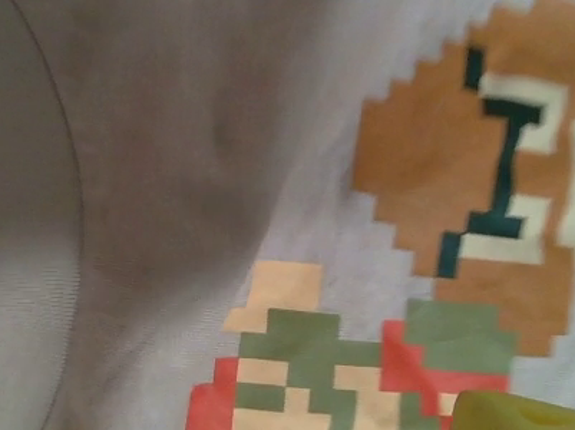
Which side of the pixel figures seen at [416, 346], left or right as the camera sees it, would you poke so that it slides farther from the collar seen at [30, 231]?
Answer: Left.
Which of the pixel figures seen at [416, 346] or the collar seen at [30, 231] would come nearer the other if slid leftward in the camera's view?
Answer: The pixel figures.
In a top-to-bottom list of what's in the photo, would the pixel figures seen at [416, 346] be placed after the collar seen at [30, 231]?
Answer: Yes.
